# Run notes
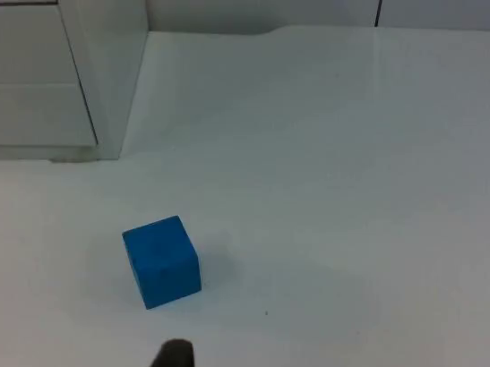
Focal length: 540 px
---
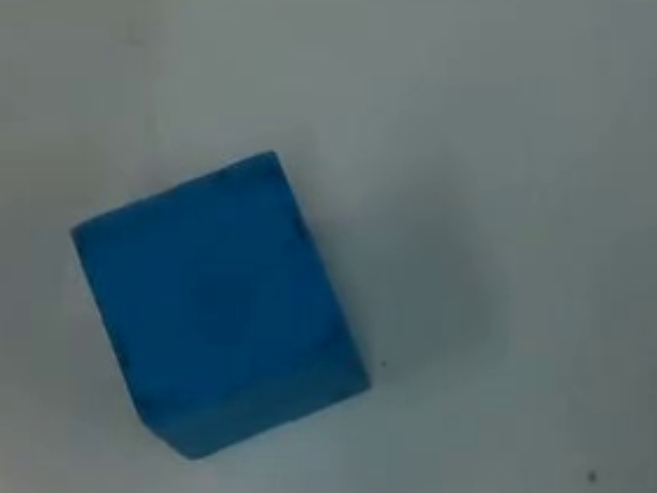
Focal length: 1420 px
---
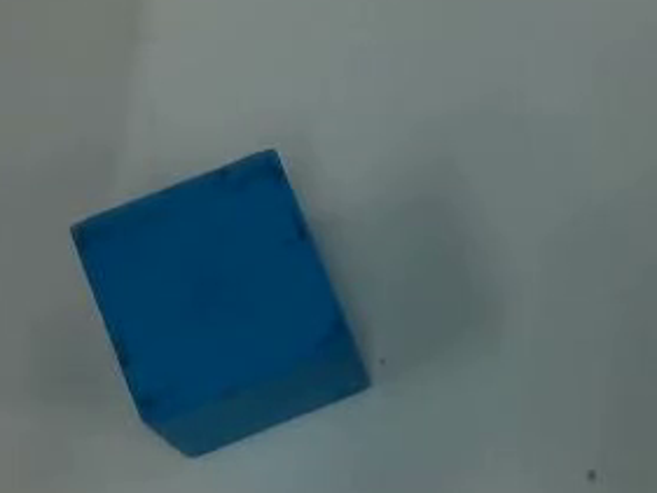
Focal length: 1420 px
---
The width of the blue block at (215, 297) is 5.0 cm.
